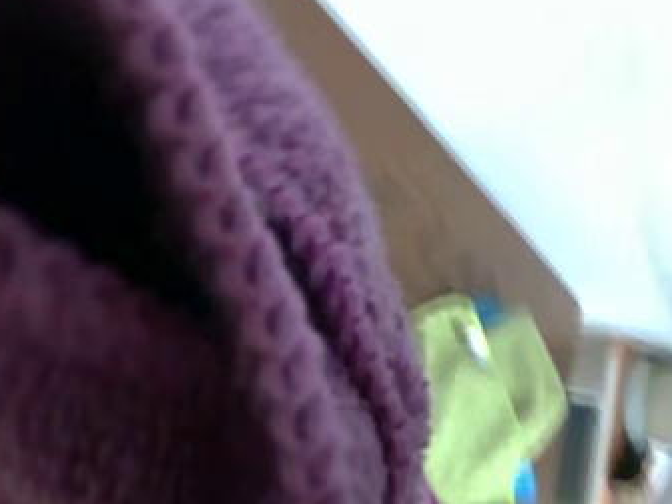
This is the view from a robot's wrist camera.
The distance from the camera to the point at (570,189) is 65.2cm.
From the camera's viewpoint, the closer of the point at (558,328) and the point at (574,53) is the point at (574,53).
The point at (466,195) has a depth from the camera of 61.1cm.
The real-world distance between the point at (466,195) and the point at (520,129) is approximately 8.4cm.
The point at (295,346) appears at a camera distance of 7.6cm.
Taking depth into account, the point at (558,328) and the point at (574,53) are 52.5cm apart.
